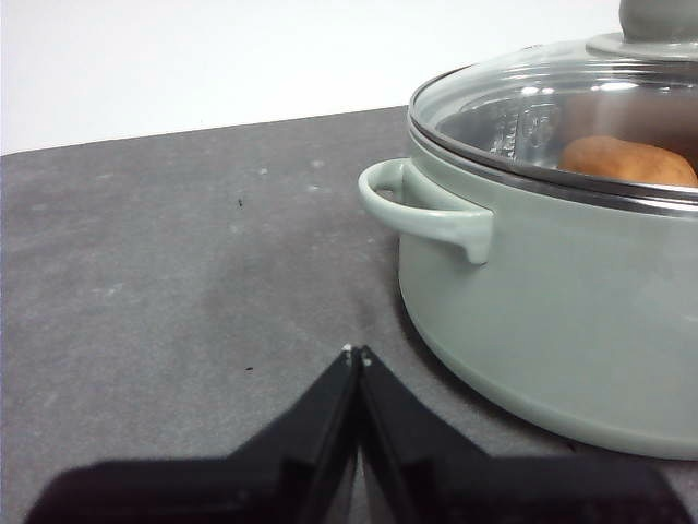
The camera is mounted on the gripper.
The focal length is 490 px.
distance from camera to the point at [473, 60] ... 780 millimetres
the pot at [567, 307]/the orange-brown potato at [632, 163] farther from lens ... The orange-brown potato
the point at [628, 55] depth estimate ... 226 millimetres
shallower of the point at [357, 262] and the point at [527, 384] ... The point at [527, 384]
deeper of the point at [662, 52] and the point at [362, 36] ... The point at [362, 36]
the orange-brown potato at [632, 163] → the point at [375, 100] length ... 556 millimetres
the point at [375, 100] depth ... 782 millimetres
